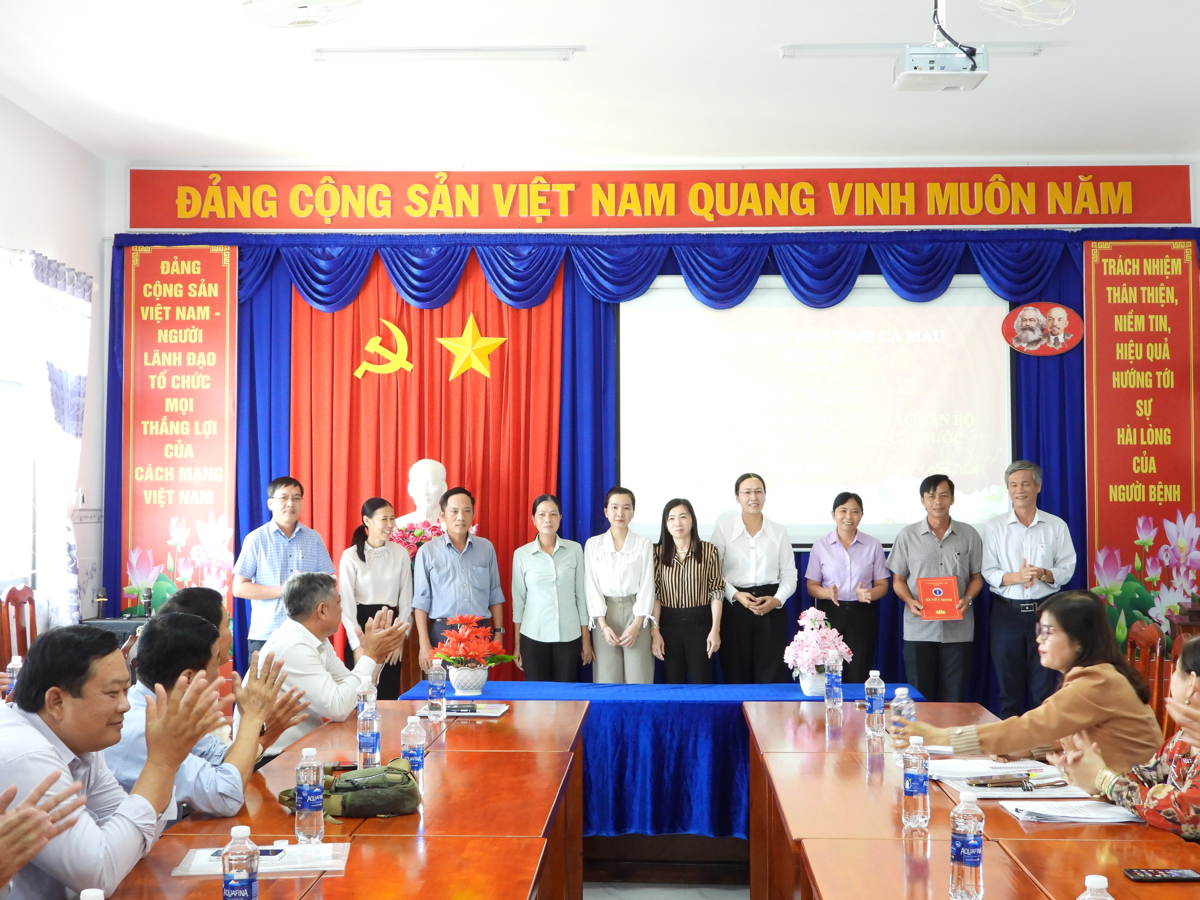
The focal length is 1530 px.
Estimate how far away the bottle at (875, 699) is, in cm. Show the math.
Edge pixels: (874, 670), (874, 737)
Actual span ≈ 22.5 cm
Apparent span = 737 - 670 = 67 px
Distance from the camera = focal length · actual span / apparent span = 1530 · 22.5 / 67 = 513.8 cm
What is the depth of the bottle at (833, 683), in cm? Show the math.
Edge pixels: (833, 650), (833, 708)
Actual span ≈ 22.2 cm
Apparent span = 708 - 650 = 58 px
Distance from the camera = focal length · actual span / apparent span = 1530 · 22.2 / 58 = 585.6 cm
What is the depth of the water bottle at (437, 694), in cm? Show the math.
Edge pixels: (436, 659), (436, 721)
Actual span ≈ 21.5 cm
Apparent span = 721 - 659 = 62 px
Distance from the camera = focal length · actual span / apparent span = 1530 · 21.5 / 62 = 530.6 cm
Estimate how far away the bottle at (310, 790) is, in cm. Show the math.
Edge pixels: (309, 747), (309, 843)
Actual span ≈ 21.9 cm
Apparent span = 843 - 747 = 96 px
Distance from the camera = focal length · actual span / apparent span = 1530 · 21.9 / 96 = 349.0 cm
